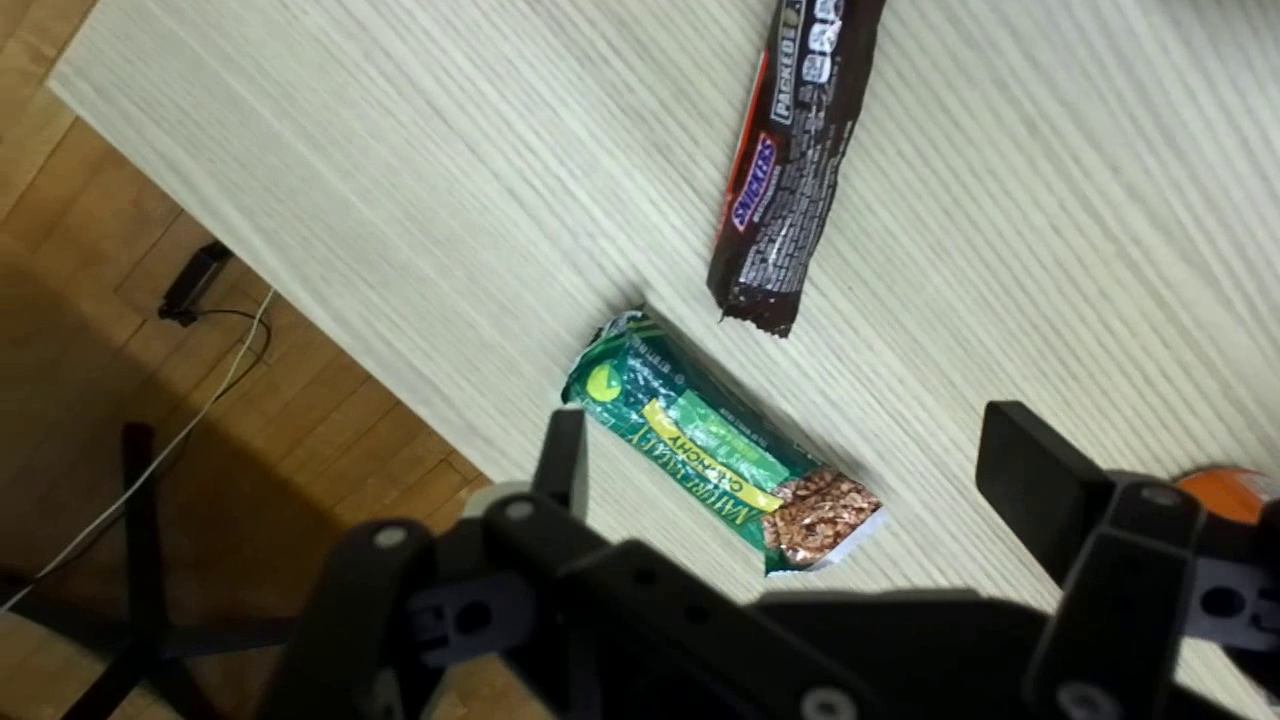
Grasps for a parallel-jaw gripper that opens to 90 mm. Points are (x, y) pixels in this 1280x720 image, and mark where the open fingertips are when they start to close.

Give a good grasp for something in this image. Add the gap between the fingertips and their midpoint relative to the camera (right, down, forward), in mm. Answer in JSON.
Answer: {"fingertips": [[671, 493], [773, 391]], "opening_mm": 63, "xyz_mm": [30, 38, 295]}

